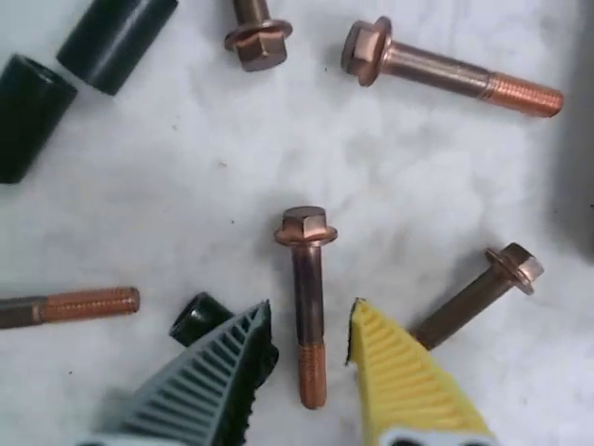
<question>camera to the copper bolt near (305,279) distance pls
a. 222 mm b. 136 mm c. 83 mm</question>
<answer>b</answer>
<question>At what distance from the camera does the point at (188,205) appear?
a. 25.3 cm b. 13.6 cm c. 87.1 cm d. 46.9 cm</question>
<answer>b</answer>
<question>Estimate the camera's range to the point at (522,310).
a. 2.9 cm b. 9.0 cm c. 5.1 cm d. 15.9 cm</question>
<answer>d</answer>
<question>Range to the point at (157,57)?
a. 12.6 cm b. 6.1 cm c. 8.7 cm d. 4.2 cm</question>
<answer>a</answer>
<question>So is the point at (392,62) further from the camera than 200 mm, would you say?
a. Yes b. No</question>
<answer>b</answer>
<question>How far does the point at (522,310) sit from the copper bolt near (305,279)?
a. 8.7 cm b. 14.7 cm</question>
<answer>a</answer>
